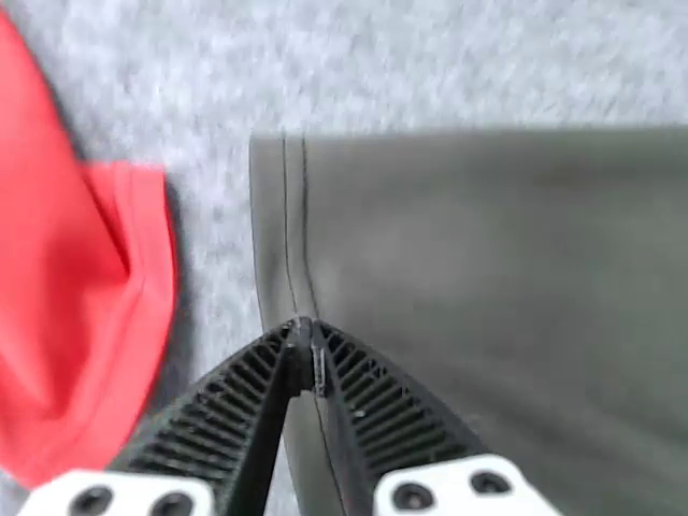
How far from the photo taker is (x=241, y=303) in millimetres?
167

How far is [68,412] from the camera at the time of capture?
5.38 inches

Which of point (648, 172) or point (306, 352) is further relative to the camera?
point (648, 172)

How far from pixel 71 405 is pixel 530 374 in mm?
136

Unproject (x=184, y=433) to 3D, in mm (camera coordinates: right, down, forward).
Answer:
(-26, 32, 87)

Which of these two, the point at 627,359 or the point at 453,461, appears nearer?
the point at 453,461

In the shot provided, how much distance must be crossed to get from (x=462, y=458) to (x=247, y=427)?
3.8 centimetres

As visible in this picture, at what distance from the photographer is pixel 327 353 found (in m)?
0.11

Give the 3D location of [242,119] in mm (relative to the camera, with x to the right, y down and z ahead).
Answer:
(-33, -50, 185)

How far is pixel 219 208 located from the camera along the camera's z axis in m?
0.17

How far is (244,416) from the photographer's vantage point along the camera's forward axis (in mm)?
92

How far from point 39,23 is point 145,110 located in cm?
6.3

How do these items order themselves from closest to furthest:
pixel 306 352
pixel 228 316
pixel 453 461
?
pixel 453 461, pixel 306 352, pixel 228 316

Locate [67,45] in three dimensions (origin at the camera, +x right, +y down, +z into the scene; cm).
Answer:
(-10.5, -8.3, 19.6)

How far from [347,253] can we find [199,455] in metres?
0.10

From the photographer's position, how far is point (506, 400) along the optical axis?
150 mm

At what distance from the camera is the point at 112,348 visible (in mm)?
146

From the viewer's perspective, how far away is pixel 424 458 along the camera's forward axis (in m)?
0.08

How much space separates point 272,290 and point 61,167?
77 millimetres

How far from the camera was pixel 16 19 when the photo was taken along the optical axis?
20.0 cm

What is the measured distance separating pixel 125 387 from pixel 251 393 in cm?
6.0

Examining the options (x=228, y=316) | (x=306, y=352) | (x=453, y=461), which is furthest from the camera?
(x=228, y=316)
